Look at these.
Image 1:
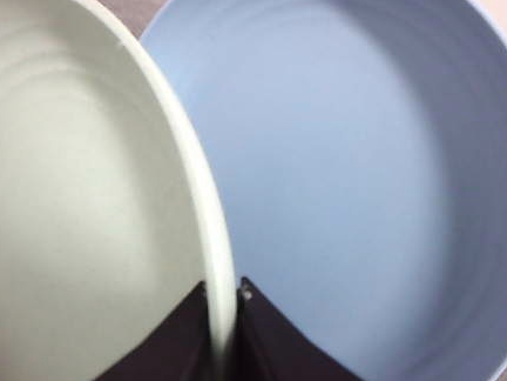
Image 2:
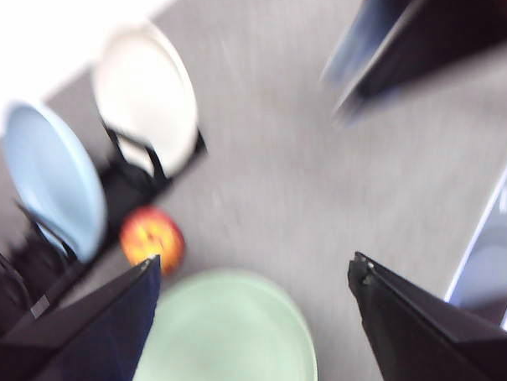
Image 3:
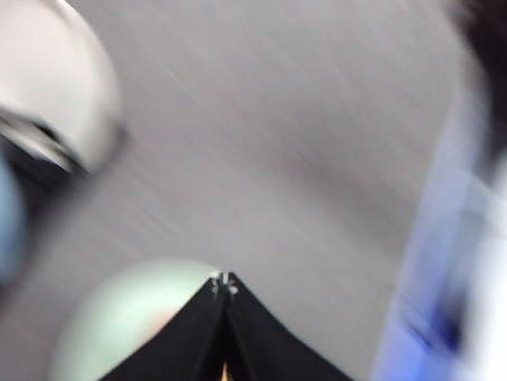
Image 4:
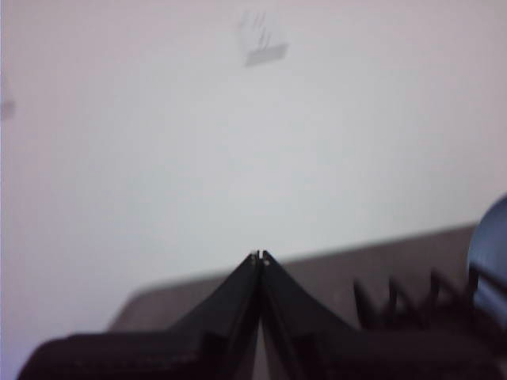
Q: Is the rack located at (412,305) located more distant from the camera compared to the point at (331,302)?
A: no
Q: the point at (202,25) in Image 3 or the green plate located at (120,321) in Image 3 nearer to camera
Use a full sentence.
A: Of the green plate located at (120,321) in Image 3 and the point at (202,25) in Image 3, the one nearer the lens is the green plate located at (120,321) in Image 3.
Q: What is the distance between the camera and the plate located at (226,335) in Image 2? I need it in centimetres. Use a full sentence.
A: Measured from the camera, the plate located at (226,335) in Image 2 is 41.1 cm away.
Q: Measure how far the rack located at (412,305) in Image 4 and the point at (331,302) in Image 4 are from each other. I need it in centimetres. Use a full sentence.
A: The estimated distance from the point at (331,302) in Image 4 to the rack located at (412,305) in Image 4 is 16.0 cm.
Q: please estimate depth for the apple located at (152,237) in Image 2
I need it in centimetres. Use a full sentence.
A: The apple located at (152,237) in Image 2 has a depth from the camera of 43.3 cm.
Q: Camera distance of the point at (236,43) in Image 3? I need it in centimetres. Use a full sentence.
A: By my estimate, the point at (236,43) in Image 3 is 67.5 cm from the camera.
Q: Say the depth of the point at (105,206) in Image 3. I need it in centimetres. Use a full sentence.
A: The depth of the point at (105,206) in Image 3 is 54.4 cm.
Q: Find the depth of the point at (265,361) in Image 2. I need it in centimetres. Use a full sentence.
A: The estimated depth of the point at (265,361) in Image 2 from the camera is 38.8 cm.
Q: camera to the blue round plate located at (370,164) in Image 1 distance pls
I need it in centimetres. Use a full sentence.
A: The z-distance from the camera to the blue round plate located at (370,164) in Image 1 is 20.6 cm.
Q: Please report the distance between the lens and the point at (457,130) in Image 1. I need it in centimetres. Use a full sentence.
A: The distance from the camera to the point at (457,130) in Image 1 is 17.9 cm.
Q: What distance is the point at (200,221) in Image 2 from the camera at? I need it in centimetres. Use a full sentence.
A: Along the camera's viewing axis, the point at (200,221) in Image 2 is 50.8 cm out.
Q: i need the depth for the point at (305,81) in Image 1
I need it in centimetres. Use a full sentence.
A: Looking through the camera, the point at (305,81) in Image 1 is about 21.9 cm away.
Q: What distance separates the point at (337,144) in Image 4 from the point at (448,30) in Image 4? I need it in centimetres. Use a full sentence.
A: Taking depth into account, the point at (337,144) in Image 4 and the point at (448,30) in Image 4 are 32.3 cm apart.
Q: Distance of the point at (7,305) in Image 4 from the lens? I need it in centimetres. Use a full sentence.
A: The point at (7,305) in Image 4 appears at a camera distance of 89.2 cm.
